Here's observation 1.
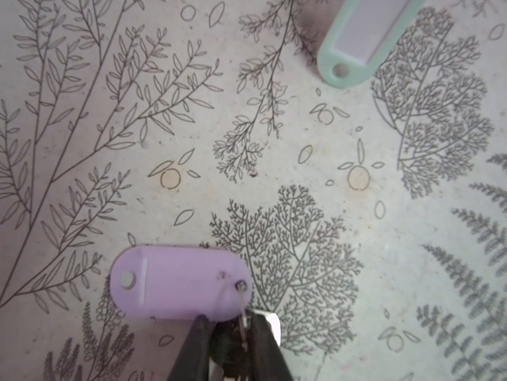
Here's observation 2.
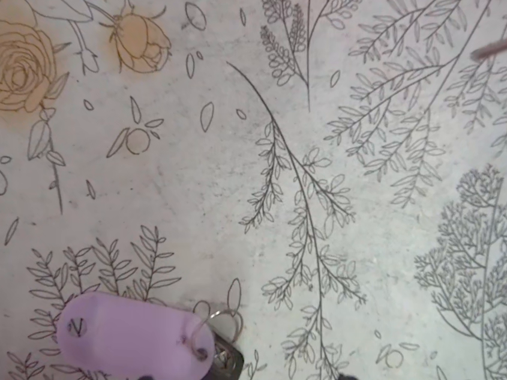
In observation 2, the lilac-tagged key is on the left.
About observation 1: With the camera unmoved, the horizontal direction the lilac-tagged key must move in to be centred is right.
